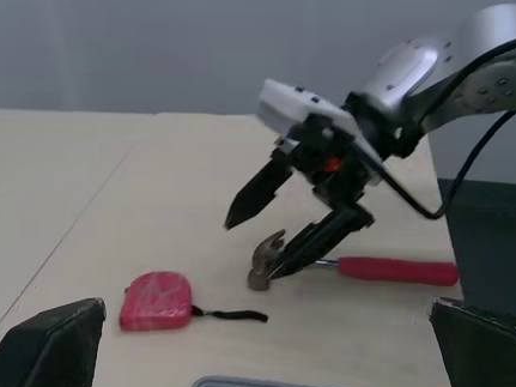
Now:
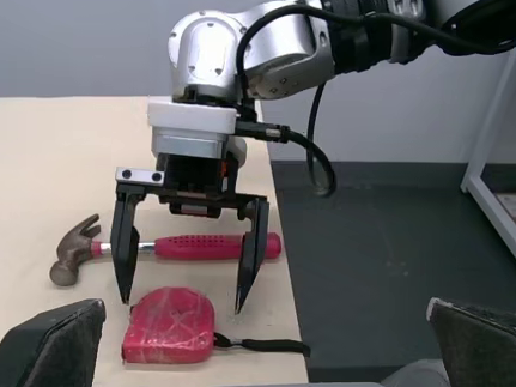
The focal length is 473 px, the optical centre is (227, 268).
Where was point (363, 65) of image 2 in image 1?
out of view
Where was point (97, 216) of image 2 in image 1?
[284, 231]
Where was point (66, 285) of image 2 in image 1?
[260, 290]
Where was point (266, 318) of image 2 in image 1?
hidden
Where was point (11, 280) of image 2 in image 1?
[215, 281]
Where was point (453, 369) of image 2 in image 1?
on the gripper
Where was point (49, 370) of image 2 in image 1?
on the gripper
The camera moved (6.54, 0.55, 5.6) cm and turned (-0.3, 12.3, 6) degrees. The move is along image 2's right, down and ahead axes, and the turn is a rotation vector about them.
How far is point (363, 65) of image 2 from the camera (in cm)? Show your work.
In image 1: out of view, so can't triangulate
Estimated depth ≈ 31.8 cm
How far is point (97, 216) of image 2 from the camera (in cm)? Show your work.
In image 1: (284, 231)
Lens distortion: small
Without the rotation = (284, 231) rotated by (0.3, -12.3, -6) degrees = (178, 228)
Disparity in x = 178 - 97 = 81 px
Pixels from centre = 178 - 227 = -49 px
Depth = (focal length × move right - pixels from centre × move ahead) / disparity = (473 × 6.54 - (-49) × 5.6) / 81 = (3093.42 - (-274.4)) / 81 = 3367.82 / 81 = 41.6 cm
